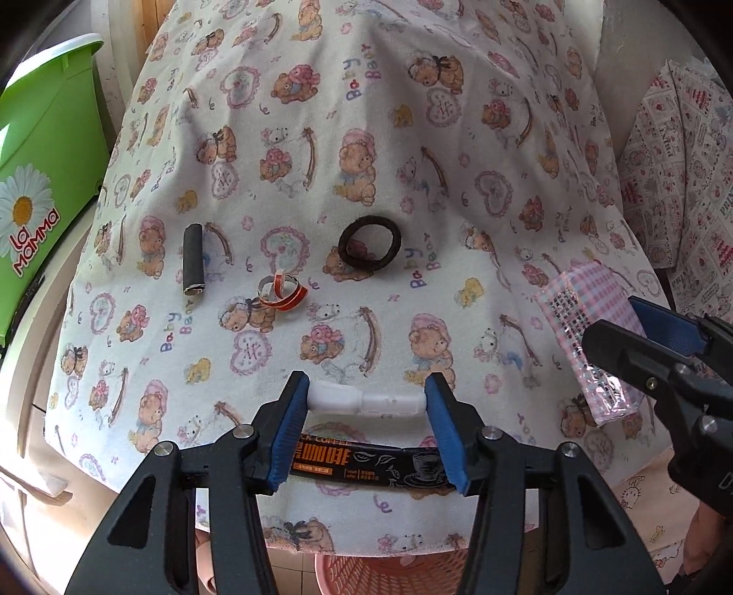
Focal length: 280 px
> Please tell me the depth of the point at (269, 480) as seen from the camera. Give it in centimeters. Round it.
6 centimeters
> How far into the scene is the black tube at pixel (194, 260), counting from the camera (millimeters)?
165 millimeters
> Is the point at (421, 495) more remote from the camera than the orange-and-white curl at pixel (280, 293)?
nope
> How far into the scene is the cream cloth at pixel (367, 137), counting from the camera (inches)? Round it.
6 inches
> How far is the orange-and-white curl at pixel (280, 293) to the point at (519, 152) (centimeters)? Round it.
20 centimeters
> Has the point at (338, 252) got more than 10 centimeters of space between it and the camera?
yep
